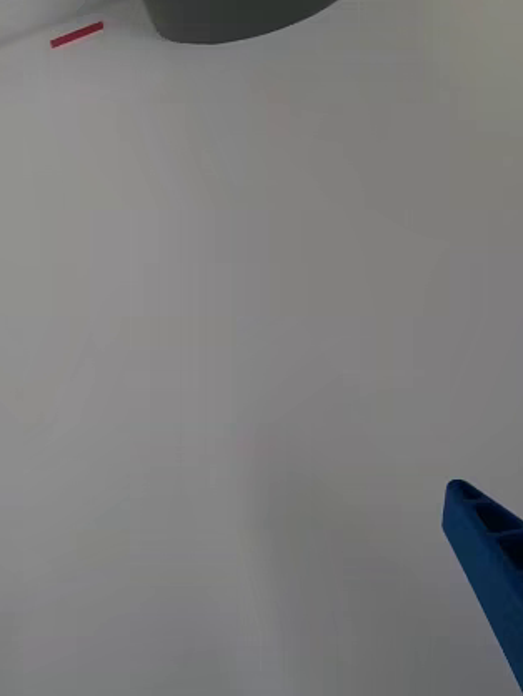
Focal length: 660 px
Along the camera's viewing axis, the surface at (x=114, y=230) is 12.5 inches out.
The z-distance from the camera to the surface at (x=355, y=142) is 12.7 inches.
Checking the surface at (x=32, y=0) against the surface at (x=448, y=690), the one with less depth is the surface at (x=448, y=690).
